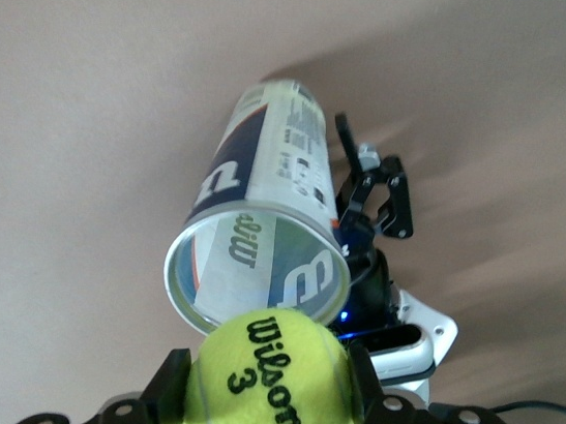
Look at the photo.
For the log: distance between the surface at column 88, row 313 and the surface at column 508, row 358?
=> 20.6 inches
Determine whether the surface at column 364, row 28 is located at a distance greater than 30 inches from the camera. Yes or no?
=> no
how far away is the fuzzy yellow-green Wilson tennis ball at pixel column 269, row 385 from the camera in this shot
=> 5.0 inches
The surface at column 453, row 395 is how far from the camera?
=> 20.2 inches
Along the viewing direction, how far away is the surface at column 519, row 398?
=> 19.6 inches
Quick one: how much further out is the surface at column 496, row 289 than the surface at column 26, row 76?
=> 2.3 inches
